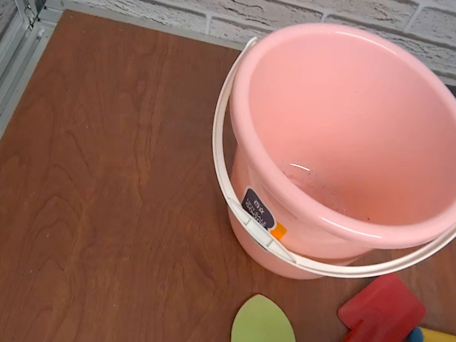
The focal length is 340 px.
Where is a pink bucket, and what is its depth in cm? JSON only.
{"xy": [354, 176], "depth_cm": 42.5}
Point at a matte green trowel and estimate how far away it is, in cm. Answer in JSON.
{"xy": [262, 336], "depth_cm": 38.1}
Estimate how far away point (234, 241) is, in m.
0.42
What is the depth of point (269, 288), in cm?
40.6
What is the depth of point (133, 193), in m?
0.43
